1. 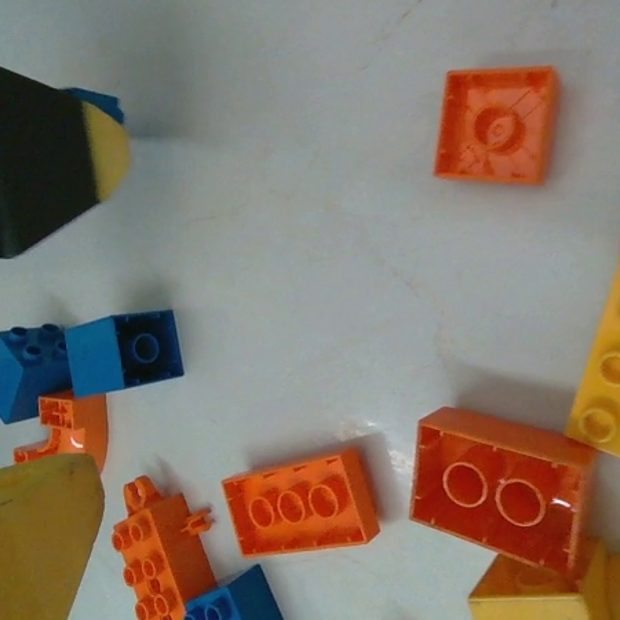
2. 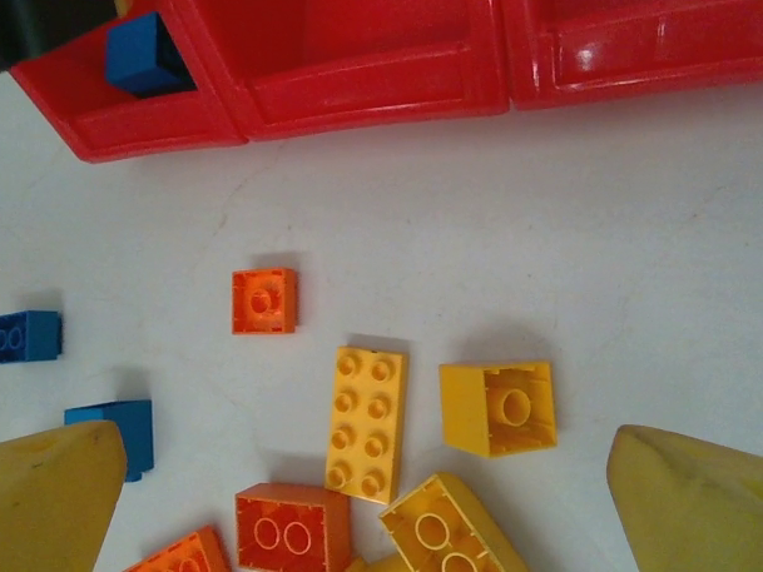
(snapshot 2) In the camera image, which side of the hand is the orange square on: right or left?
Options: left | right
left

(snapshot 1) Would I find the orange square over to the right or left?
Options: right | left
right

